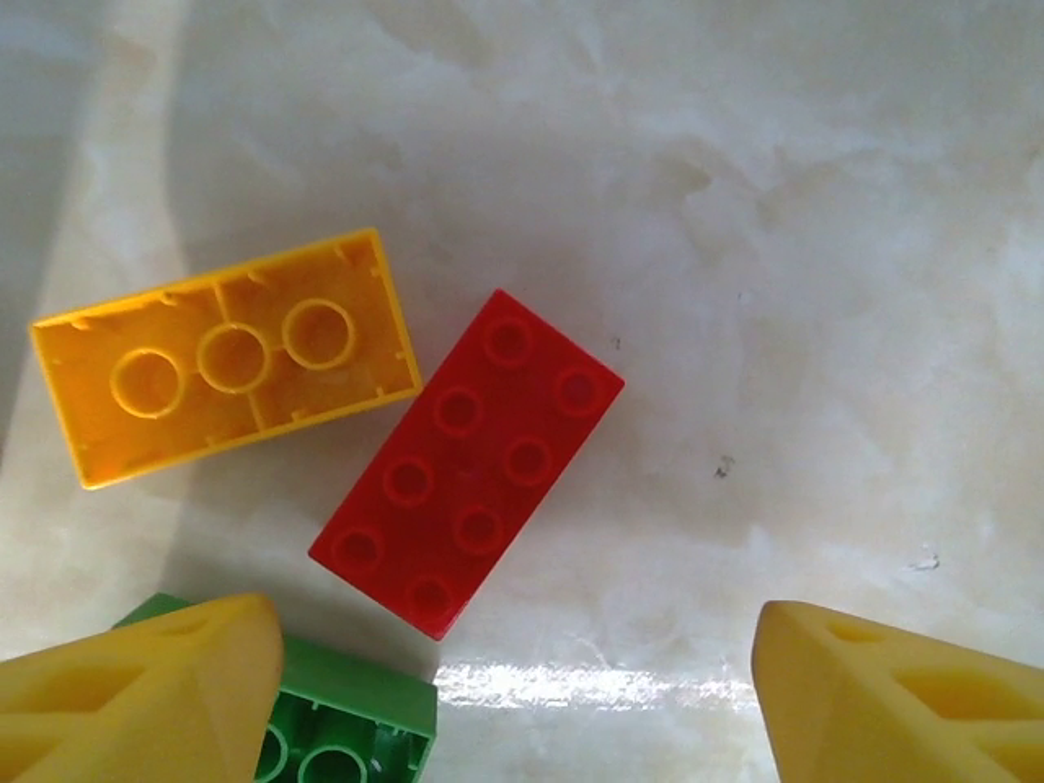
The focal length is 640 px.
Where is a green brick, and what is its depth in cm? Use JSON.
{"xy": [351, 721], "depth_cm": 12.7}
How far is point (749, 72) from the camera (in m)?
0.14
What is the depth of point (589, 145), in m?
0.14
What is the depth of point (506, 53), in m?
0.14
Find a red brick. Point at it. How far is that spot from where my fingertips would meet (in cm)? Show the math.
Where the fingertips would meet: pixel (516, 631), depth ≈ 9.4 cm
Red brick: pixel (468, 462), depth ≈ 12.3 cm
Forward = object depth - fingertip depth = 12.3 - 9.4 = 2.9 cm
Right of the fingertips ≈ -0.9 cm
Down from the fingertips ≈ -2.2 cm
Distance = √(forward² + right² + down²) = √(2.9² + (-0.9)² + (-2.2)²) = 3.7 cm
